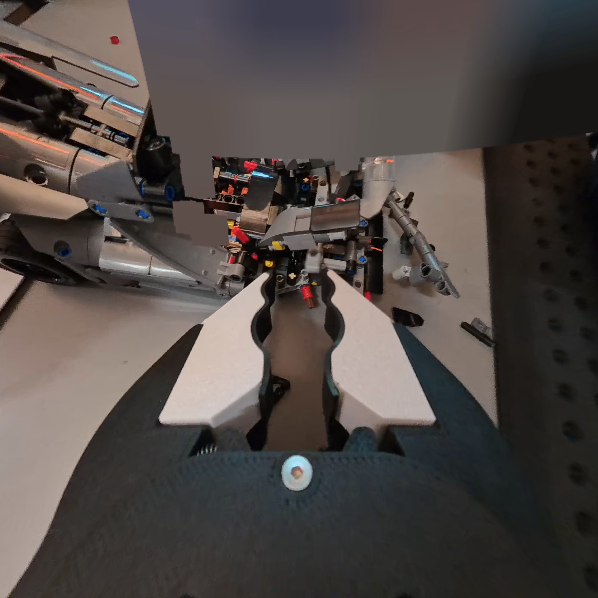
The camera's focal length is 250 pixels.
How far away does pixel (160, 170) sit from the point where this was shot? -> 9.0 cm.
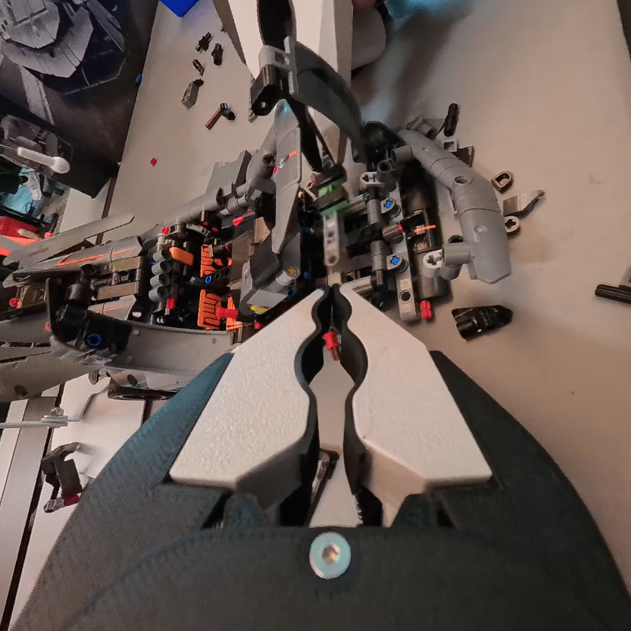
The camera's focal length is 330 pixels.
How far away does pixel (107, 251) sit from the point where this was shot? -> 22.0 cm.
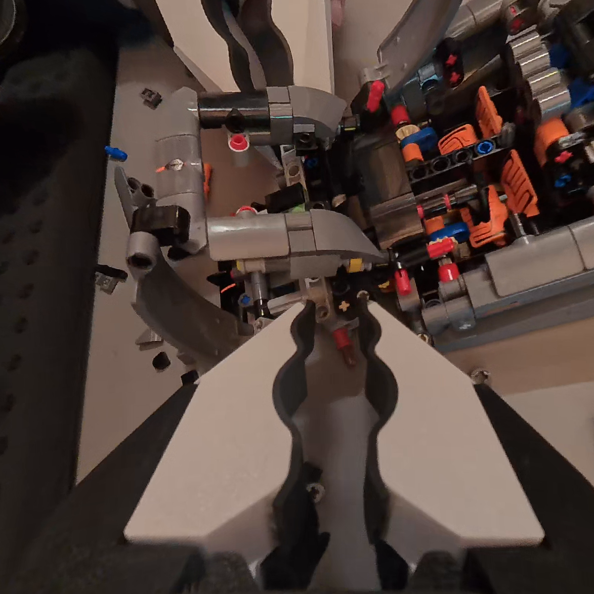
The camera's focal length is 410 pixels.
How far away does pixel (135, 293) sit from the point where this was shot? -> 12.2 cm.
